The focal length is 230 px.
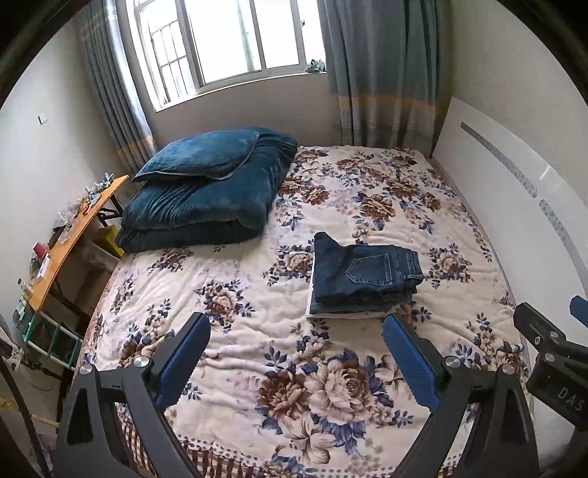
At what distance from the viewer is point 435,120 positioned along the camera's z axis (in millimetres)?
1065

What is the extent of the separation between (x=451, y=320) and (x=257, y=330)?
0.567m

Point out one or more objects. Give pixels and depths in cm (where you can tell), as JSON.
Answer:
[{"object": "pillow", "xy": [206, 191], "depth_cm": 82.0}, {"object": "floral bed cover", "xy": [257, 294], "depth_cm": 68.6}, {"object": "wooden side table", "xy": [63, 254]}]

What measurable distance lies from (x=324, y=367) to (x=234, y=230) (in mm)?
558

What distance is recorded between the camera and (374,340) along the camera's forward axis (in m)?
0.542

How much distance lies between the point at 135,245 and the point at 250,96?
1121 mm

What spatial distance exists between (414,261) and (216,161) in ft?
2.620

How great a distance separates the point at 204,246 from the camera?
0.850 m

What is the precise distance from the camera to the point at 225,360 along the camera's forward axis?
546 millimetres

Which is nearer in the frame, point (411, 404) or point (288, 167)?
point (411, 404)

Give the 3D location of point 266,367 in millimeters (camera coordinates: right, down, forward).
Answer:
(-67, 306, 526)

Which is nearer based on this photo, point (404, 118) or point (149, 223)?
point (149, 223)

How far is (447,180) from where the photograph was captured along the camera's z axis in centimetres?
99.4

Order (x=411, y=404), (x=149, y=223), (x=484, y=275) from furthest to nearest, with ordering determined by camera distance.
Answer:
(x=149, y=223) → (x=484, y=275) → (x=411, y=404)

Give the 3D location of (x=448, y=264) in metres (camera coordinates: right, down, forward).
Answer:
(0.533, 0.058, 0.657)

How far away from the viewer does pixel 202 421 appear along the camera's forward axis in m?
0.425

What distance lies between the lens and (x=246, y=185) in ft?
2.786

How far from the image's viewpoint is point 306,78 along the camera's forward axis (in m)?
1.113
